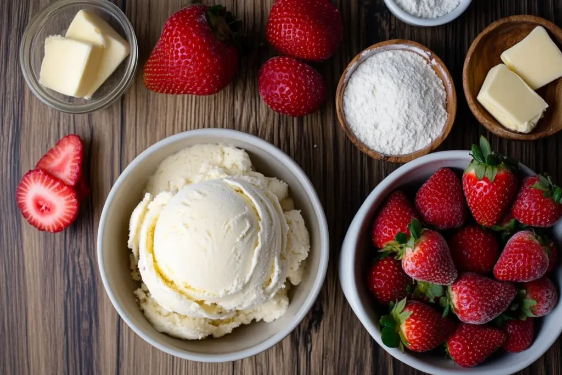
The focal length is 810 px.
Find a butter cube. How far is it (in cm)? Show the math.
Pixel: (100, 39)
Edge pixels: (84, 9), (112, 72)
Span in pixels = √((112 - 84)² + (72 - 9)²) = 69 px
Real span ≈ 3.9 cm
Distance = focal length × real span / span in pixels = 810 × 3.9 / 69 = 45.8 cm
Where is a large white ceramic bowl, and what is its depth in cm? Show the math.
Pixel: (121, 260)
Edge pixels: (100, 223), (325, 272)
Span in pixels = √((325 - 100)² + (272 - 223)²) = 230 px
Real span ≈ 12.4 cm
Distance = focal length × real span / span in pixels = 810 × 12.4 / 230 = 43.7 cm
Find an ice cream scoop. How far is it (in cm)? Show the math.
Pixel: (214, 248)
Edge pixels: (139, 264), (287, 230)
Span in pixels = √((287 - 139)² + (264 - 230)²) = 152 px
Real span ≈ 7.9 cm
Distance = focal length × real span / span in pixels = 810 × 7.9 / 152 = 42.1 cm
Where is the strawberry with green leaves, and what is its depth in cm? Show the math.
Pixel: (194, 52)
Edge pixels: (155, 91), (232, 15)
Span in pixels = √((232 - 155)² + (91 - 15)²) = 108 px
Real span ≈ 6.0 cm
Distance = focal length × real span / span in pixels = 810 × 6.0 / 108 = 45.0 cm
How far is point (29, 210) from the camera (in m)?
0.468
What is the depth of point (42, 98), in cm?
46.4
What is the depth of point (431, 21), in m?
0.458
